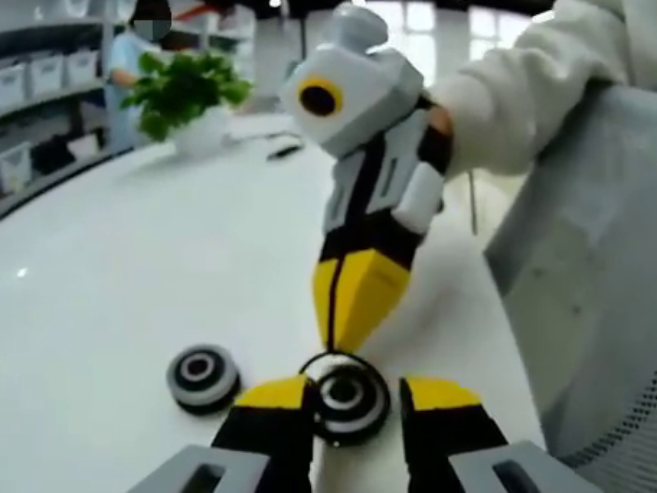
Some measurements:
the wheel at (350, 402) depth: 5.0 inches
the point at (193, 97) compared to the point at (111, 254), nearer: The point at (111, 254)
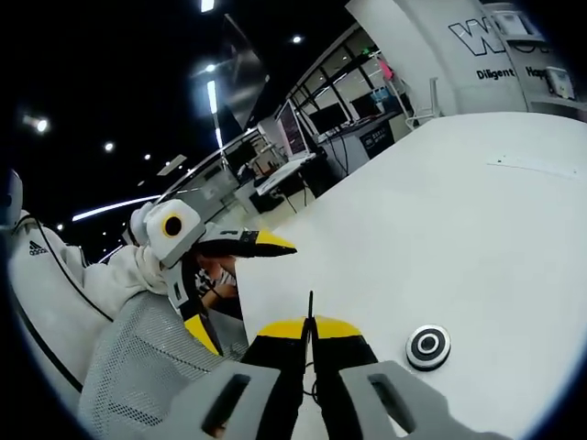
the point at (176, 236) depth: 7.5 inches
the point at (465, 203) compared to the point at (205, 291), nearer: The point at (465, 203)
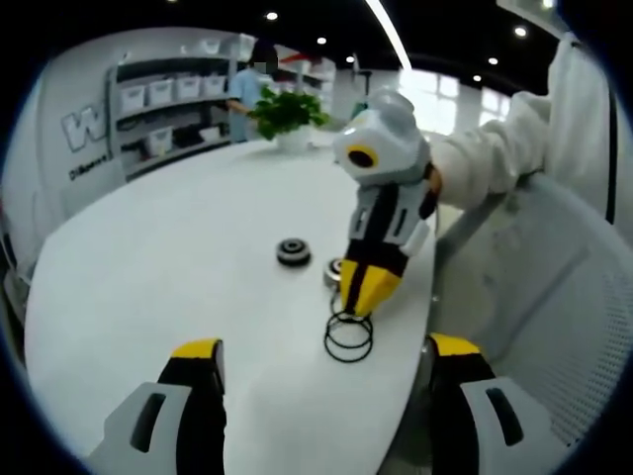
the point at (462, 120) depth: 133.8 inches
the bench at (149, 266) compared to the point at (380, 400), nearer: The point at (380, 400)
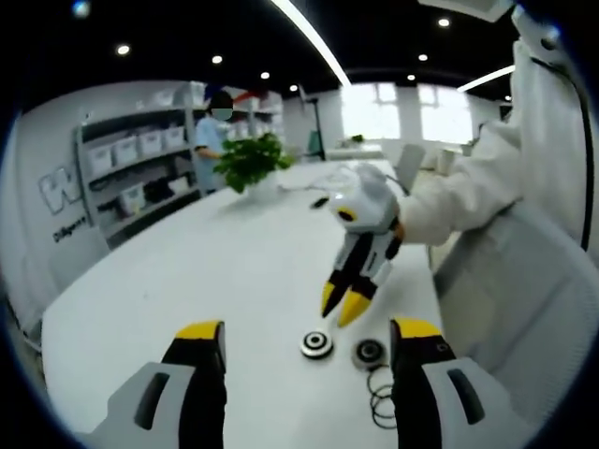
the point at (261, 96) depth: 138.5 inches
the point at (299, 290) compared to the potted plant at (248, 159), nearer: The point at (299, 290)
